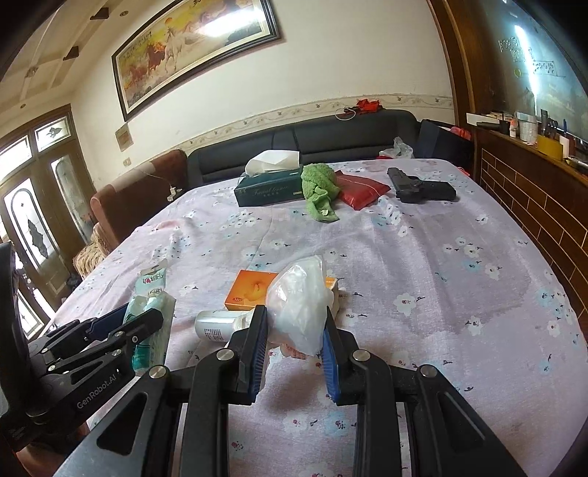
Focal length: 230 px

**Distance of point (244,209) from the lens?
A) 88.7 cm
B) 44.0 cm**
B

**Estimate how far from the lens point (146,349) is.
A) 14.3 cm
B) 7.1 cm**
A

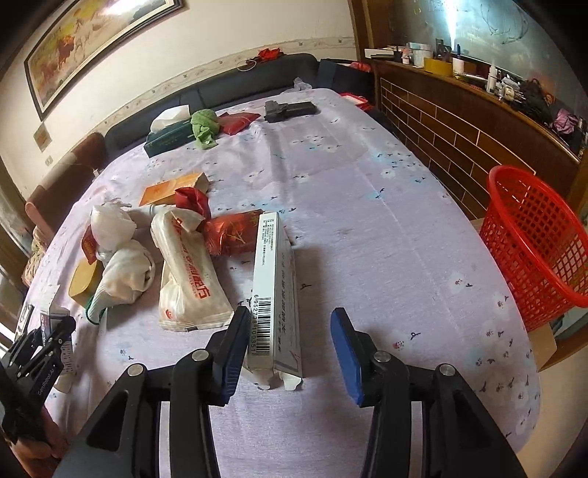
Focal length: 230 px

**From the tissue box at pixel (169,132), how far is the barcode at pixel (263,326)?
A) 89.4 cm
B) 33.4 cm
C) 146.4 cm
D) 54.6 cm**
D

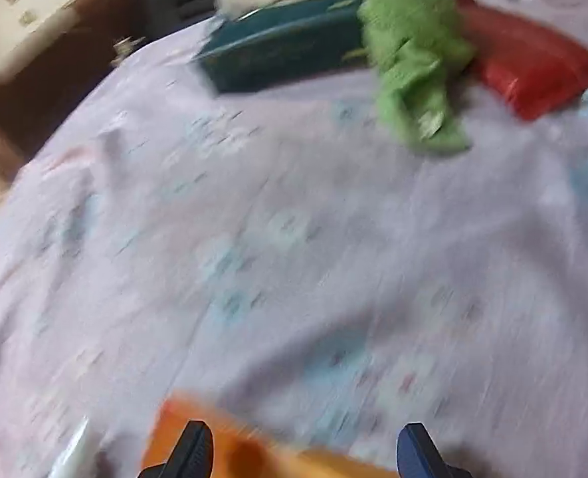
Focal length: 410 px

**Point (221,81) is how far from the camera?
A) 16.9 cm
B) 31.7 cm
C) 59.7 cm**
B

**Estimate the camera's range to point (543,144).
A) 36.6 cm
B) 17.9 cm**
B

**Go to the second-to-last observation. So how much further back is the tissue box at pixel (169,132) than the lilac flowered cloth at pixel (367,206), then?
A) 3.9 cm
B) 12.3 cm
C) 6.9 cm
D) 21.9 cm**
D

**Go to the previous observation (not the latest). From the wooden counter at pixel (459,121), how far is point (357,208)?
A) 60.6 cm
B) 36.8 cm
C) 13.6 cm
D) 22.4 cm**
A

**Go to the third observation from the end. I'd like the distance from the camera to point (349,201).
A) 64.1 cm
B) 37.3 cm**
B

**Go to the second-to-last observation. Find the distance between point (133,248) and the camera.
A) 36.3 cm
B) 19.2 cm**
B

